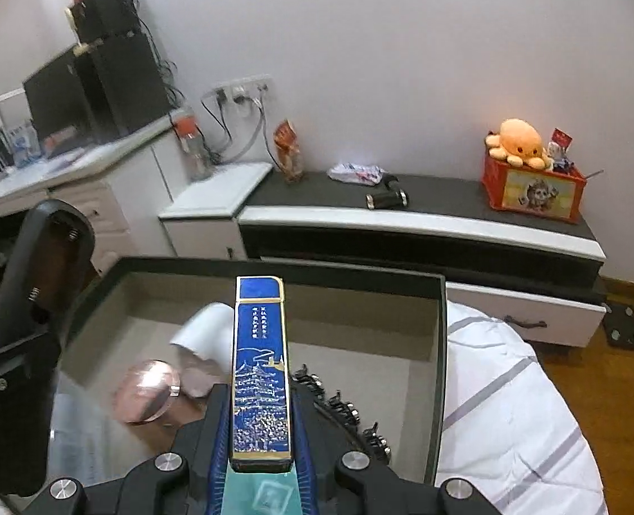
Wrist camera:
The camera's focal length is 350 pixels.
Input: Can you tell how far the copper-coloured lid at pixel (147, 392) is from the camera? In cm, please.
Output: about 16.7 cm
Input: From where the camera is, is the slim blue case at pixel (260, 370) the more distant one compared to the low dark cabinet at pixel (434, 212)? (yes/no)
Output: no
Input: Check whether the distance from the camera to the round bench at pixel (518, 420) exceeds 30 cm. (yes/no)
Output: no
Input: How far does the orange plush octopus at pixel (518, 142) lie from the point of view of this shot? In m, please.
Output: about 0.854 m
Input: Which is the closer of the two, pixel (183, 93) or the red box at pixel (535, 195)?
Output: the red box at pixel (535, 195)
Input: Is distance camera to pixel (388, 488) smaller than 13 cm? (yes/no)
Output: yes
